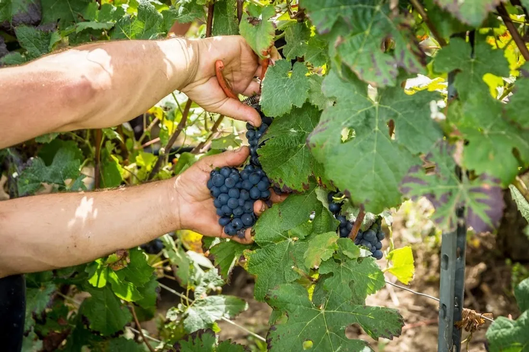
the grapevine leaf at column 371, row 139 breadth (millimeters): 152
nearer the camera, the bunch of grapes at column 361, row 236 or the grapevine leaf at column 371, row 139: grapevine leaf
